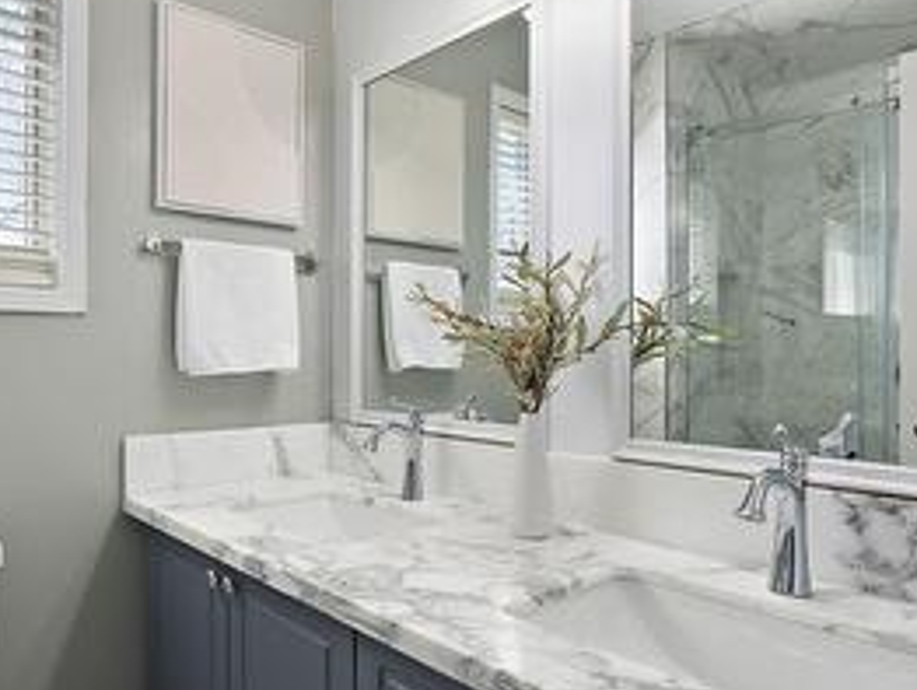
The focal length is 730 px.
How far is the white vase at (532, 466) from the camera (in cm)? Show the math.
Edges: (533, 412), (532, 539)
Actual size ≈ 23.6 cm
Apparent size = √((533 - 532)² + (539 - 412)²) = 127 px
Distance = focal length × actual size / apparent size = 730 × 23.6 / 127 = 135.7 cm
